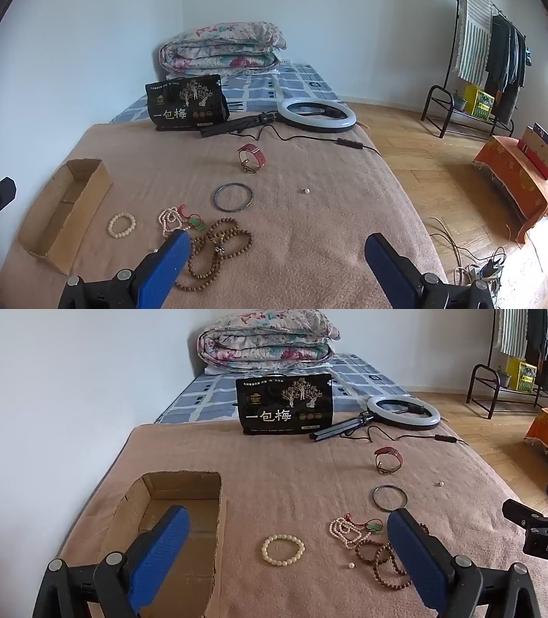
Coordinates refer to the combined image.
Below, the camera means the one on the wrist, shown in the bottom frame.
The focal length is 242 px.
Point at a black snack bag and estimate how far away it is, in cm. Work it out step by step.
Pixel: (285, 404)
Edge pixels: (236, 406), (333, 403)
Apparent size = √((333 - 236)² + (406 - 403)²) = 97 px
Actual size ≈ 24.1 cm
Distance from the camera = focal length × actual size / apparent size = 242 × 24.1 / 97 = 60.1 cm
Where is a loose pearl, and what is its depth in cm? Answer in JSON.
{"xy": [351, 565], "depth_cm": 29.8}
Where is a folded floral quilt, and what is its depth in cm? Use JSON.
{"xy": [265, 337], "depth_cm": 115.7}
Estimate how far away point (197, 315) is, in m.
1.207
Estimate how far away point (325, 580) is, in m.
0.283
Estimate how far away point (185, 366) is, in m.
1.084
